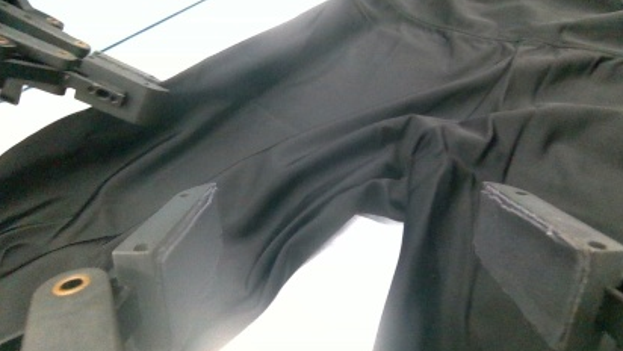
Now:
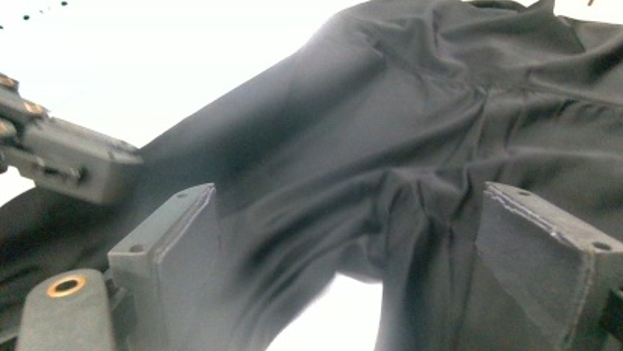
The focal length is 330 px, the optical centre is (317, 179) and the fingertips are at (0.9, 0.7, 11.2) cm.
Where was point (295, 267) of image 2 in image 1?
[316, 204]
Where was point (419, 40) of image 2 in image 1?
[444, 2]
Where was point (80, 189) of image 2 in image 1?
[122, 109]
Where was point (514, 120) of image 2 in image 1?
[544, 75]
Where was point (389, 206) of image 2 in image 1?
[412, 150]
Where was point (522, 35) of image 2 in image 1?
out of view
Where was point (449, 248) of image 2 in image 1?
[472, 192]
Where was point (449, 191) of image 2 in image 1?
[473, 139]
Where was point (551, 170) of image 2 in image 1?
[580, 121]
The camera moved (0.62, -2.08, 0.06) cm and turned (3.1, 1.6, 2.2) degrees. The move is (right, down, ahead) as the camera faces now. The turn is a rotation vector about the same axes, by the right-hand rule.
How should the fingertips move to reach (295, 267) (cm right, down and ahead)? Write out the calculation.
In image 1: (316, 204)
Lens distortion: small
Without the rotation = (316, 204) rotated by (-3.1, -1.6, -2.2) degrees = (308, 222)
Shift in y = 222 - 267 = -45 px
Pixels from centre = 222 - 179 = 43 px
Depth = (focal length * move down - pixels from centre * move ahead) / shift = (330 * (-2.08) - 43 * 0.06) / (-45) = (-686.4 - 2.58) / (-45) = -688.98 / (-45) = 15.3 cm
Right of the camera = (x - centre x) * depth / focal length = (295 - 317) * 15.3 / 330 = -1.0 cm
Down from the camera = (y - centre y) * depth / focal length = (267 - 179) * 15.3 / 330 = 4.1 cm
Offset = (right, down, depth) - fingertips = (-1.0, 4.1, 15.3) - (0.9, 0.7, 11.2) = (-1.9, 3.4, 4.1) cm
Between the fingers? no
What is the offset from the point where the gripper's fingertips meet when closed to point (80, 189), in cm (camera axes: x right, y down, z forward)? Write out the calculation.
In image 1: (122, 109)
Lens distortion: small
Without the rotation = (122, 109) rotated by (-3.1, -1.6, -2.2) degrees = (109, 134)
Shift in y = 134 - 189 = -55 px
Pixels from centre = 134 - 179 = -45 px
Depth = (focal length * move down - pixels from centre * move ahead) / shift = (330 * (-2.08) - (-45) * 0.06) / (-55) = (-686.4 - (-2.7)) / (-55) = -683.7 / (-55) = 12.4 cm
Right of the camera = (x - centre x) * depth / focal length = (80 - 317) * 12.4 / 330 = -8.9 cm
Down from the camera = (y - centre y) * depth / focal length = (189 - 179) * 12.4 / 330 = 0.4 cm
Offset = (right, down, depth) - fingertips = (-8.9, 0.4, 12.4) - (0.9, 0.7, 11.2) = (-9.8, -0.3, 1.2) cm
Between the fingers? no
